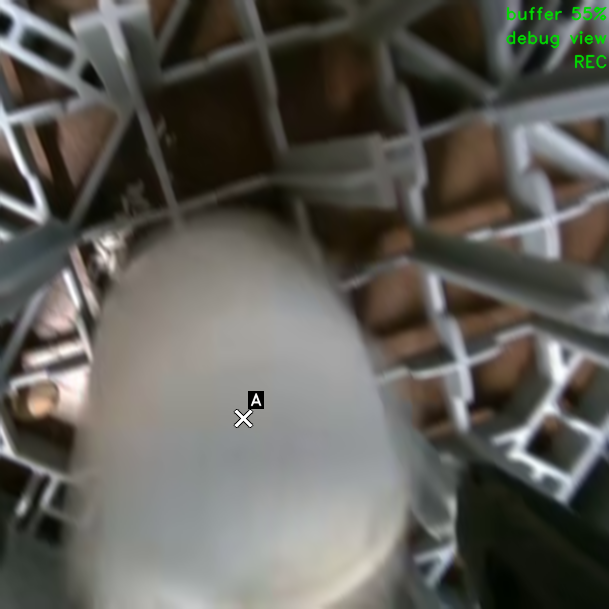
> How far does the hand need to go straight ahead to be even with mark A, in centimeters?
1.0 centimetres in the pointing direction.
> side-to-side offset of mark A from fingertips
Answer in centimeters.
For mark A: 0.5 centimetres right.
